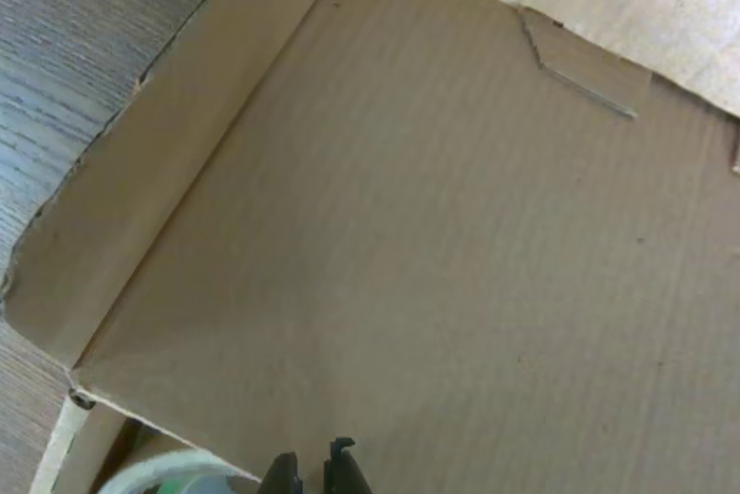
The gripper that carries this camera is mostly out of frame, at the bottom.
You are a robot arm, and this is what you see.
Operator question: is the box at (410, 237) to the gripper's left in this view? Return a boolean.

false

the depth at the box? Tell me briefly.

11.4cm or so.

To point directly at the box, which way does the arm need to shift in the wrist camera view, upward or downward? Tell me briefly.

Up, as the camera sees it.

